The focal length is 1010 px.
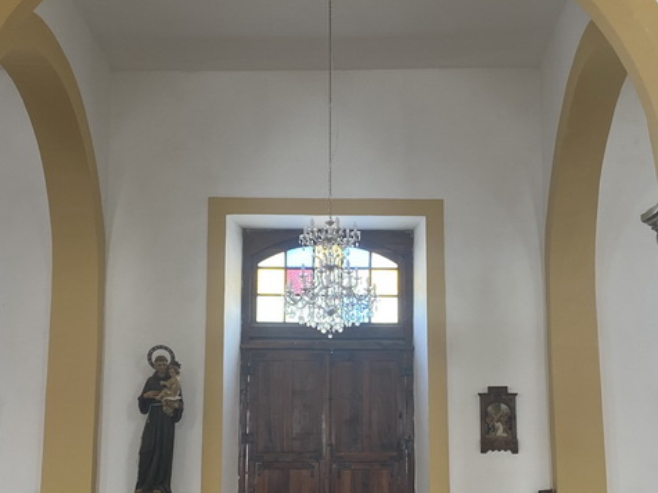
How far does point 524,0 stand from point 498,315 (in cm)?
268

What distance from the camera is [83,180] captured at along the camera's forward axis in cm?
877

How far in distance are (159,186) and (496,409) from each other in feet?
11.9

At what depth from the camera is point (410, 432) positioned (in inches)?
363

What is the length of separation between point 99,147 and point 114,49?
0.89m

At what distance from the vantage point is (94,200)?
29.0 feet

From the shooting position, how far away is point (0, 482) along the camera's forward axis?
8.65 metres

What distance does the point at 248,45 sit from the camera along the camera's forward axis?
9.12 metres

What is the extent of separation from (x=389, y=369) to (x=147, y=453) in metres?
2.39

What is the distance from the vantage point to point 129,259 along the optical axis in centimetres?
915

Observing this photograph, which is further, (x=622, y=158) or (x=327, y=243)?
(x=622, y=158)

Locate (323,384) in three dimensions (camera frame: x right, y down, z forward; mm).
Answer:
(-49, 1286, 9354)

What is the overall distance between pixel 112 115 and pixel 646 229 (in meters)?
4.97

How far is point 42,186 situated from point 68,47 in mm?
1596

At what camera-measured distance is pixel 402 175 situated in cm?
927

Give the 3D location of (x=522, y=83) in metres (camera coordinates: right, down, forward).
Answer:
(1.81, -1.51, 9.44)

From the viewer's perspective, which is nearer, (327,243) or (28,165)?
(327,243)

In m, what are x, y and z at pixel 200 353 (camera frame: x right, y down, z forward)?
(-1.13, 0.95, 8.88)

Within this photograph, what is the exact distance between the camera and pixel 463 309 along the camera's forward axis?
29.3ft

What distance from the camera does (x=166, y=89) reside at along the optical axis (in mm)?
9574

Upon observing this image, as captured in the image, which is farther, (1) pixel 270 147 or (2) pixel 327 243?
(1) pixel 270 147
